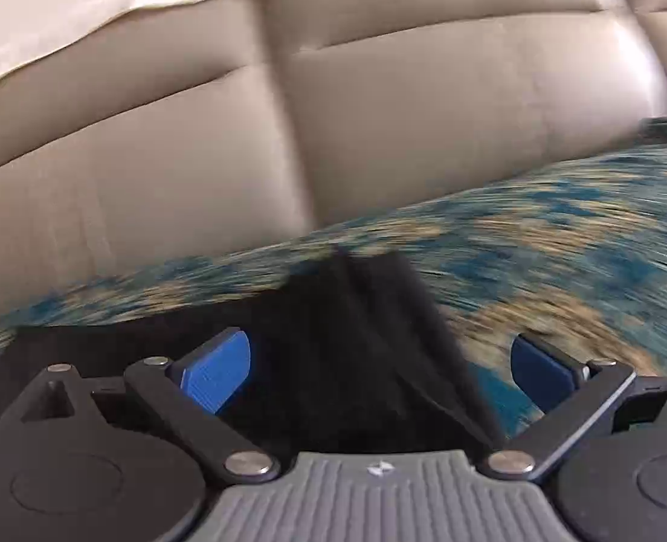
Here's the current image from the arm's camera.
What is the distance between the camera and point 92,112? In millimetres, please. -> 581 millimetres or so.
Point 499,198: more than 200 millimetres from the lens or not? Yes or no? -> yes
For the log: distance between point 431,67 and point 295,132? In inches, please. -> Close to 8.3 inches.
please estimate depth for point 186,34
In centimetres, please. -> That's 58.1 centimetres.
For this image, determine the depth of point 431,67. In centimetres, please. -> About 57.2 centimetres.
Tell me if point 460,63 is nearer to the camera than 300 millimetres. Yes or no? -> no
